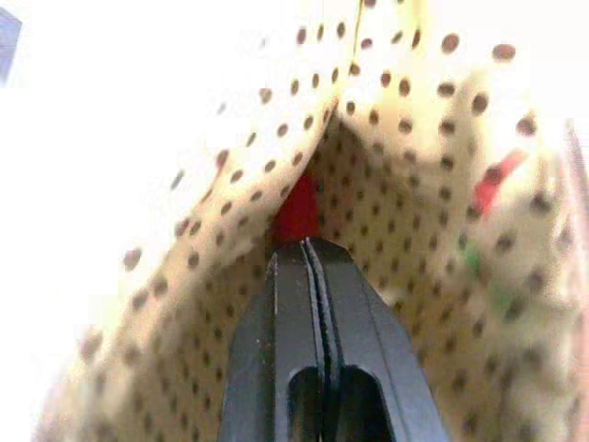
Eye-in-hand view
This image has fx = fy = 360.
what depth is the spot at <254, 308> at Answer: 67 millimetres
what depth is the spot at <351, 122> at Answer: 91 millimetres
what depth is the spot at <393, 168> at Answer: 89 millimetres
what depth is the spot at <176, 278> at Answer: 69 millimetres
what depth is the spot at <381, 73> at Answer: 81 millimetres
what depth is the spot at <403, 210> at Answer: 93 millimetres
